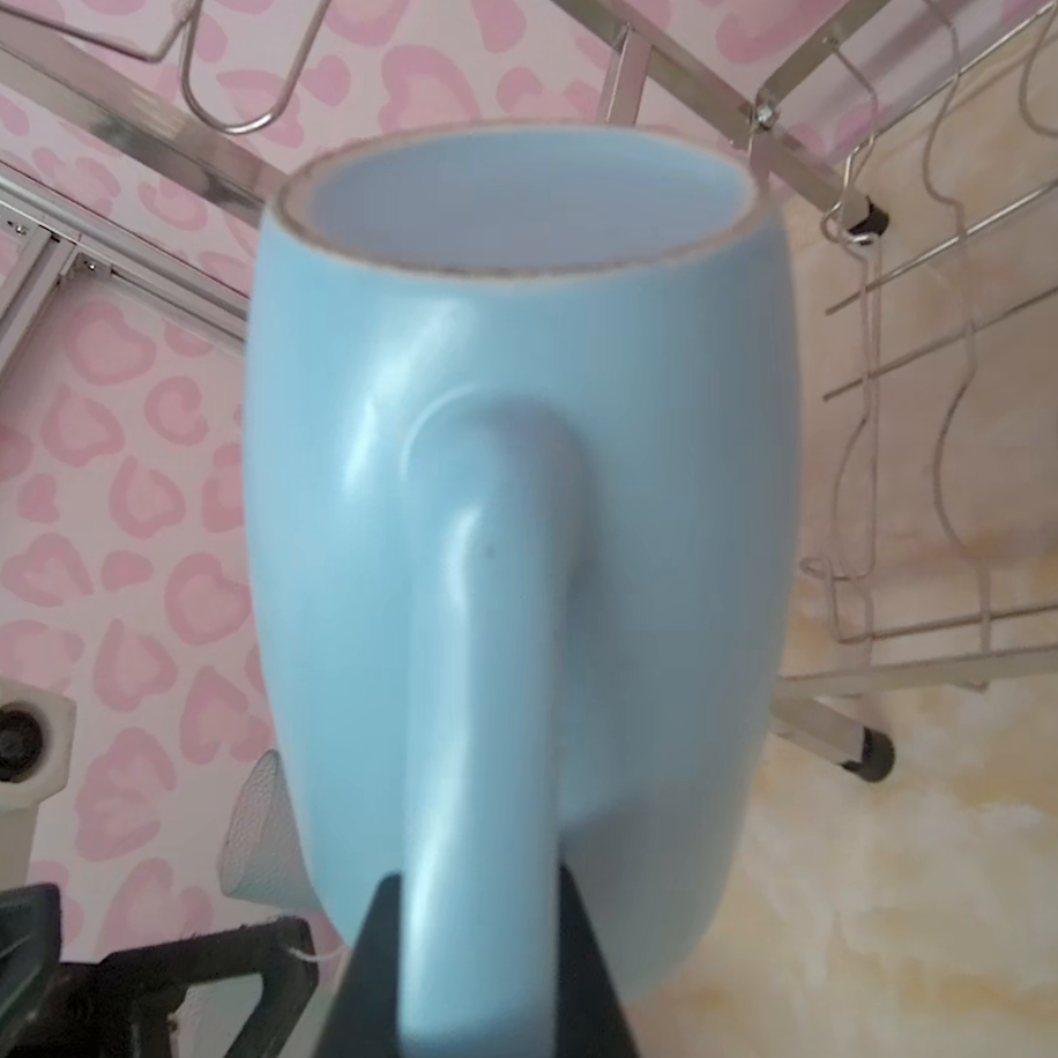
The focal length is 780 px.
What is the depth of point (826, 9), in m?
0.385
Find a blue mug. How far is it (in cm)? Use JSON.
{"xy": [524, 350], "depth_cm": 6.8}
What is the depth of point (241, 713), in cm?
64.5
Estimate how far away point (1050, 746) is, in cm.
21.8
